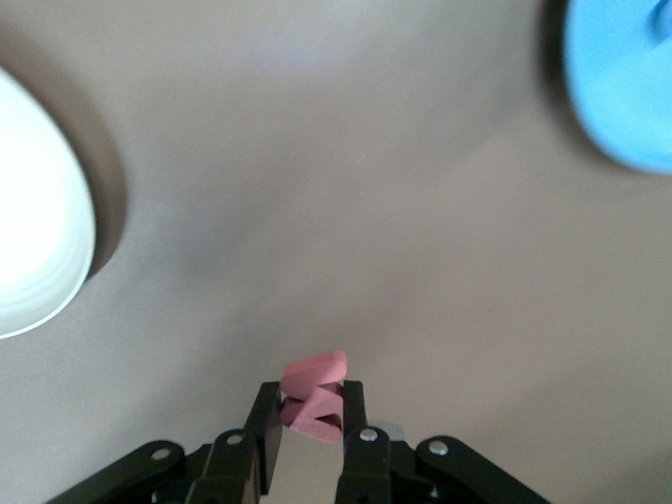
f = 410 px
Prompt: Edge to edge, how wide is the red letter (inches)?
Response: 0.9 inches

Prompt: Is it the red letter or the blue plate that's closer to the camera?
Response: the red letter

